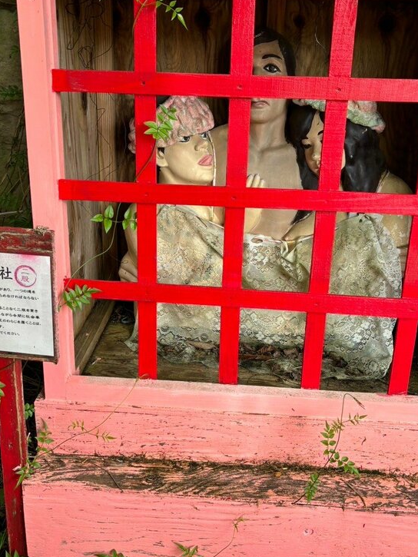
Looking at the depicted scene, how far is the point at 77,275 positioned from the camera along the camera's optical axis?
85.4 inches

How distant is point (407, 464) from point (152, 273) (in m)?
0.96

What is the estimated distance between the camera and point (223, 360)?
1711 millimetres

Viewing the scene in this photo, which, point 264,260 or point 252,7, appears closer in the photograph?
point 252,7

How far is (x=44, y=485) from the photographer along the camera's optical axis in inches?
66.3

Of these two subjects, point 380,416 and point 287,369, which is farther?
point 287,369

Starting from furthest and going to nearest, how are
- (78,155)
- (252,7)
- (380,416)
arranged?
(78,155) → (380,416) → (252,7)

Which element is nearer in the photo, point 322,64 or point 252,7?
point 252,7

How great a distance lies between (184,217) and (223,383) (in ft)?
2.10

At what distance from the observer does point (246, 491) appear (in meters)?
1.70

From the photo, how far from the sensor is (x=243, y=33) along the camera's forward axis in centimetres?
139

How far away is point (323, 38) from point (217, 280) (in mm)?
1105

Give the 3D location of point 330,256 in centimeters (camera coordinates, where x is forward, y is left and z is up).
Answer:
(158, -34, 6)

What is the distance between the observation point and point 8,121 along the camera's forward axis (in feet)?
8.26

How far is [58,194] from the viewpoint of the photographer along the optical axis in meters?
1.54

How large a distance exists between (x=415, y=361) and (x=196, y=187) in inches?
48.1

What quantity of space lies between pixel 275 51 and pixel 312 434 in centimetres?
137

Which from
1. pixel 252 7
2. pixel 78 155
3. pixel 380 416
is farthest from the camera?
pixel 78 155

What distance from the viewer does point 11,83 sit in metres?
2.43

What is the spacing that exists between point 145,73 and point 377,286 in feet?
3.61

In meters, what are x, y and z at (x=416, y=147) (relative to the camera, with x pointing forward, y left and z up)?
(2.38, -0.88, 0.56)

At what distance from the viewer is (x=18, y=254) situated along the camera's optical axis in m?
1.41

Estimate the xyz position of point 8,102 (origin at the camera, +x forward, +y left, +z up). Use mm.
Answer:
(2478, 903, 791)
